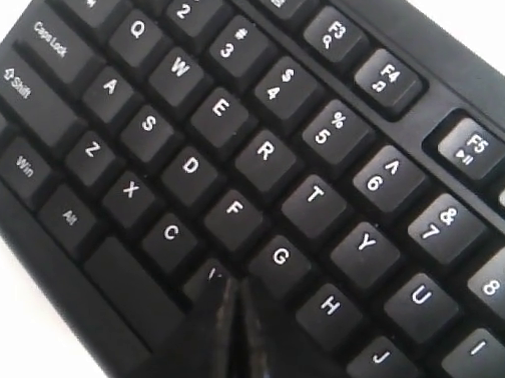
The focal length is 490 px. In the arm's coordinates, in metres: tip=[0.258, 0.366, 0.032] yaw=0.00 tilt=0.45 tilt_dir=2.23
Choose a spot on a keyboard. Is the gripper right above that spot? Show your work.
Keyboard: pixel (158, 136)
Where the gripper would land: (258, 316)
Error right in the image: about -0.033 m
Error up in the image: about 0.053 m
Image right, in the arm's axes = (cos(yaw), sin(yaw)) = (cos(0.00), sin(0.00)) = (1.000, 0.000)
Image up, in the arm's axes = (-sin(yaw), cos(yaw)) = (0.000, 1.000)
Move = error right * image right + error up * image up = -0.033 * (1.000, 0.000) + 0.053 * (0.000, 1.000) = (-0.033, 0.053) m
New position = tip + move = (0.258, 0.366) + (-0.033, 0.053) = (0.225, 0.419) m
Length of the move = sqrt((-0.033)^2 + 0.053^2) = 0.062 m
Lined up (within 0.02 m)? 0.062 >= 0.02, so no
